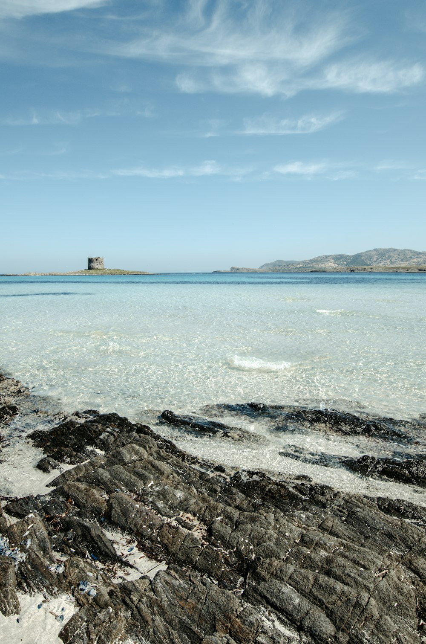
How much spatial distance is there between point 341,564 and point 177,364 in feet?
35.5

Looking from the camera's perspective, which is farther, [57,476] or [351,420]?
[351,420]

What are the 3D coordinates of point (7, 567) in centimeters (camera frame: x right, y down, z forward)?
(-231, 276, 423)

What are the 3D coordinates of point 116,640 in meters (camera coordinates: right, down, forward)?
(-0.93, 3.07, 3.63)

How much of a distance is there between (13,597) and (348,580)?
11.9ft

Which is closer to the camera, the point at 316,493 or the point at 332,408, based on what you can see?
the point at 316,493

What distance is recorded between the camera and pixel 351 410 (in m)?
10.1

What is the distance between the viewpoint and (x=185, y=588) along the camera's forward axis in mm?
4047

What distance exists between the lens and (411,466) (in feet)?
24.0

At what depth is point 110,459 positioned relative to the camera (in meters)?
6.48

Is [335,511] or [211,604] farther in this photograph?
[335,511]

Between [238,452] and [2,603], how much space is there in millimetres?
4812

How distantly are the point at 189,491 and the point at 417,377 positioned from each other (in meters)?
10.2

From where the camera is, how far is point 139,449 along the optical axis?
6809mm

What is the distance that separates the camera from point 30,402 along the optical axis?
35.5 ft

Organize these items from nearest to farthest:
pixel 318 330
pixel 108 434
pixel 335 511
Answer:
pixel 335 511
pixel 108 434
pixel 318 330

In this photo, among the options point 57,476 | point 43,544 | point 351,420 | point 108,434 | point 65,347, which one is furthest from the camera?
point 65,347

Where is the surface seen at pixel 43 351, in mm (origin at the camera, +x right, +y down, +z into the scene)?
(-7687, 1321, 17031)

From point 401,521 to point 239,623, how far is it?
9.27 feet

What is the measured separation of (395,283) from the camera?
253 ft

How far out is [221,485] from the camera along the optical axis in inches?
243

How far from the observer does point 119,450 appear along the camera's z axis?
6.72m

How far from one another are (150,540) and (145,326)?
19.4m
